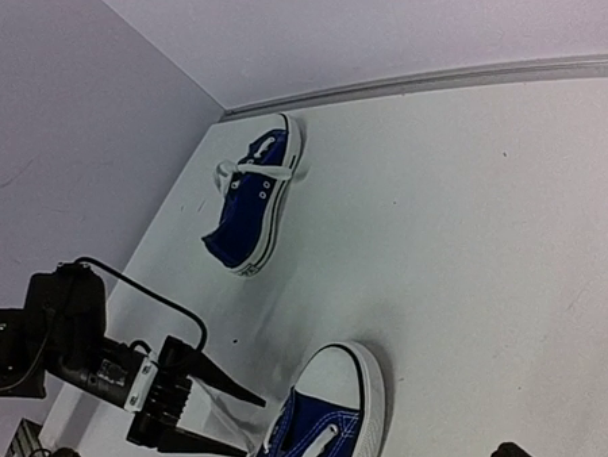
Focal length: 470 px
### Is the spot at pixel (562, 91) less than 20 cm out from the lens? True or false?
false

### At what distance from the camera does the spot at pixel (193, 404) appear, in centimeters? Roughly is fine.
about 50 cm

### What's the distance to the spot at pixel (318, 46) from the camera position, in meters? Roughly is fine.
about 0.64 m

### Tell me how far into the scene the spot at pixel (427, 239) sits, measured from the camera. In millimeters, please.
about 420 mm

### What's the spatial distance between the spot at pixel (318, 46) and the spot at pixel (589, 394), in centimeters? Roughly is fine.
about 56 cm

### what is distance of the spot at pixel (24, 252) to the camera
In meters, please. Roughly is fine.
about 0.71 m

